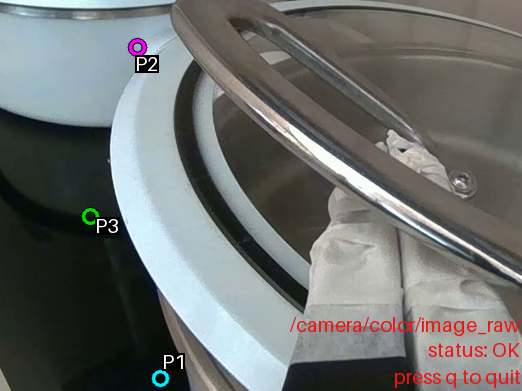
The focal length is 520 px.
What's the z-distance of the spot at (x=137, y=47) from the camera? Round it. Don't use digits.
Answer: forty-one centimetres
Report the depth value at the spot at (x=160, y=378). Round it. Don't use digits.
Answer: thirty centimetres
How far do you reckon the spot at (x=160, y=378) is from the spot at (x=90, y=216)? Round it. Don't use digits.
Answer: fourteen centimetres
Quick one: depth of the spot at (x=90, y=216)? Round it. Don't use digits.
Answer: forty centimetres
